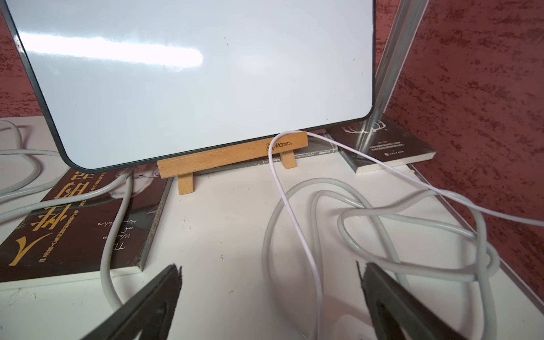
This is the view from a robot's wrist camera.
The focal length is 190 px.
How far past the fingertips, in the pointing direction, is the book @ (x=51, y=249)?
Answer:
2.8 inches ahead.
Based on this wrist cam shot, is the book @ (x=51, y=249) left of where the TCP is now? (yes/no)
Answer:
yes
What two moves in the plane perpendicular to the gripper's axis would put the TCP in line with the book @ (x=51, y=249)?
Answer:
It's 8.6 inches left and 2.6 inches down.
